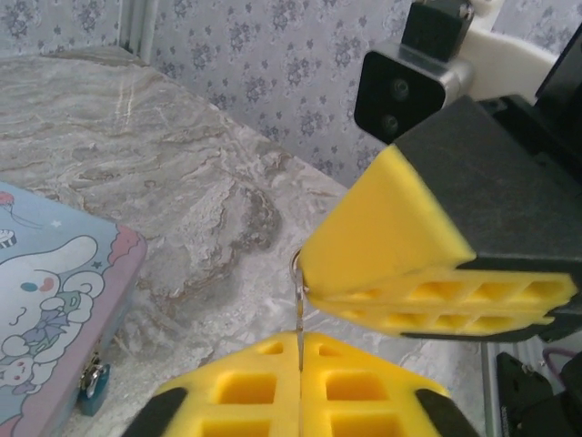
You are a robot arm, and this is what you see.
Question: How far away does the cartoon tin near (55,300) sit from the point where this was shot? Round it.
Answer: 20 cm

Question: So how far away from us is the spot at pixel (306,67) in this picture? Round it.
Answer: 55 cm

Question: Let me know the depth of the spot at pixel (50,292). Round it.
Answer: 20 cm

Question: Distance between the spot at pixel (50,292) and the spot at pixel (282,254) please
Round it.
Answer: 24 cm

Question: Does the spot at pixel (15,355) appear closer to the camera than the spot at pixel (282,254) in this picture? Write 1 for yes and 0 for no.
Answer: 1

